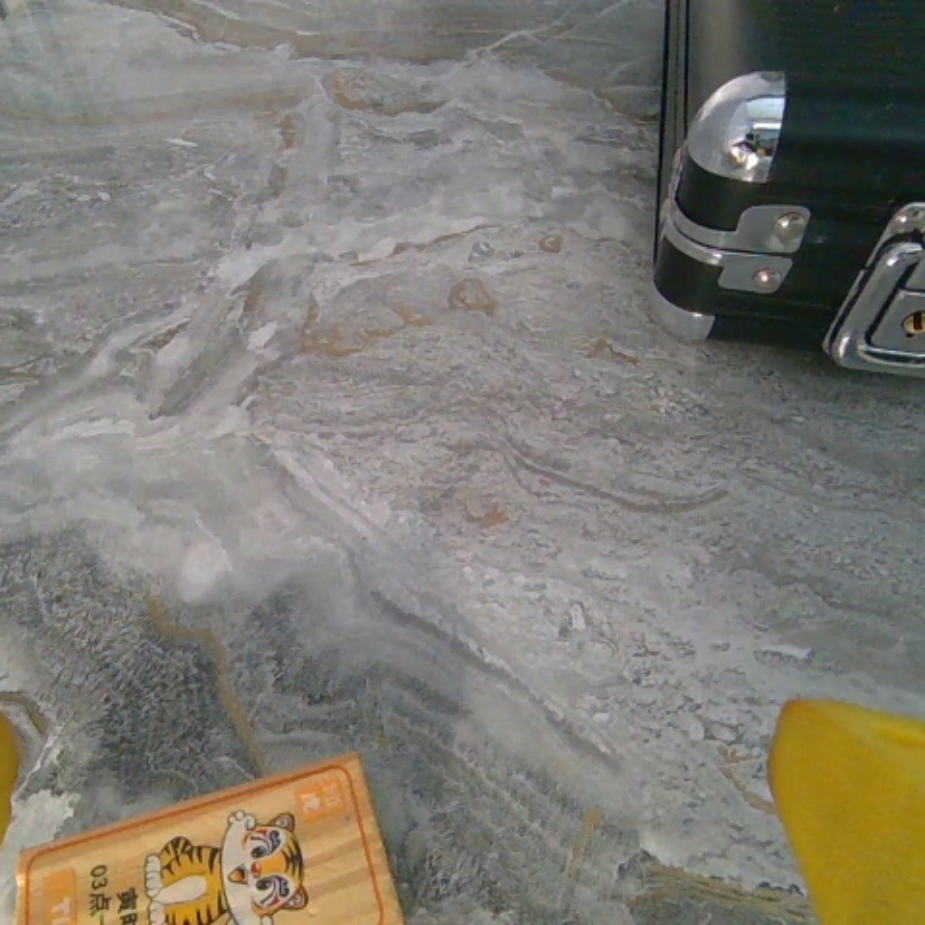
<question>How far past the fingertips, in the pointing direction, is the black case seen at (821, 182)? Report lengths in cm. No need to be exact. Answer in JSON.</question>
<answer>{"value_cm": 9}</answer>
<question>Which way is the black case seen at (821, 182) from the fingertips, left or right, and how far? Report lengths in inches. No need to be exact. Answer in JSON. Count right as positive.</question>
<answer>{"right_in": 3}</answer>
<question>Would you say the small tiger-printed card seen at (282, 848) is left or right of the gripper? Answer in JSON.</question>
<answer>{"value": "left"}</answer>
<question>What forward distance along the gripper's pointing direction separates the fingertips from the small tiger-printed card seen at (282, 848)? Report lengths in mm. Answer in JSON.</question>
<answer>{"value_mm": 15}</answer>
